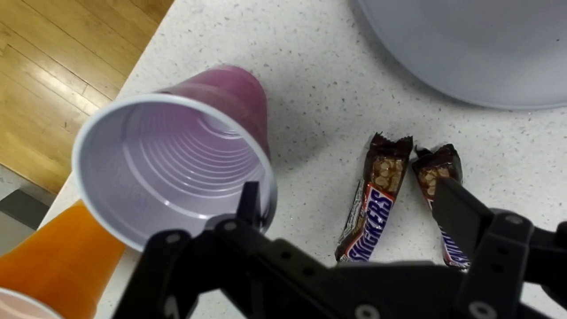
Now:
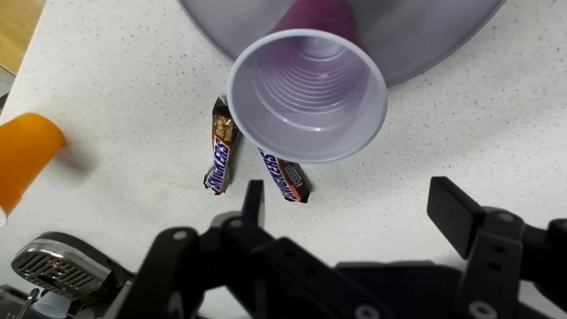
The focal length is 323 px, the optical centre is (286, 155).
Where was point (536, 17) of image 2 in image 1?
out of view
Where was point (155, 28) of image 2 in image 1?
[300, 50]
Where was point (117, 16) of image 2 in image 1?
[250, 40]
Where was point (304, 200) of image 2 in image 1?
hidden
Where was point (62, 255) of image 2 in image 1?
out of view
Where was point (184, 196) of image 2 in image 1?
hidden
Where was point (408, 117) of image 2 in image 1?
out of view
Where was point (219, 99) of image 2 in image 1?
[377, 135]
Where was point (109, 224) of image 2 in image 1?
out of view
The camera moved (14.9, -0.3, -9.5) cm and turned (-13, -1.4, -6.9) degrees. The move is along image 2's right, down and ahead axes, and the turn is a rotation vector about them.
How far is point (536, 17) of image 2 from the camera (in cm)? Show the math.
Match in image 1: out of view, so can't triangulate
Depth ~ 24.6 cm
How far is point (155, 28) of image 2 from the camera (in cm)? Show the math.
Match in image 1: (300, 50)
Lens distortion: small
With the camera's turn undone = (300, 50) rotated by (13, 1.4, 6.9) degrees = (329, -36)
Parallax in x = 329 - 155 = 174 px
Pixels from centre = 329 - 286 = 43 px
Depth = (focal length * move right - pixels from centre * move ahead) / parallax = (323 * 14.9 - 43 * (-9.5)) / 174 = (4812.7 - (-408.5)) / 174 = 5221.2 / 174 = 30.0 cm
